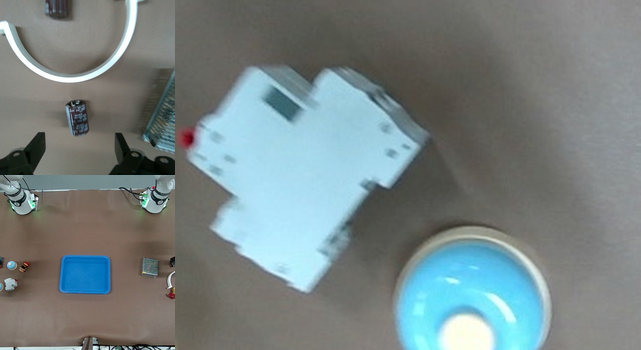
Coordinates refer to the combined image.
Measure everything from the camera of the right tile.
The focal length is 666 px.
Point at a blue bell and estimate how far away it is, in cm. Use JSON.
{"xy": [472, 309], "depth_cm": 24.5}
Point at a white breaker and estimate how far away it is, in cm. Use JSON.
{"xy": [304, 171], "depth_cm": 24.5}
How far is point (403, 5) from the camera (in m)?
0.268
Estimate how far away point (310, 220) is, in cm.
24.7
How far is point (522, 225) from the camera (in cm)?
27.9
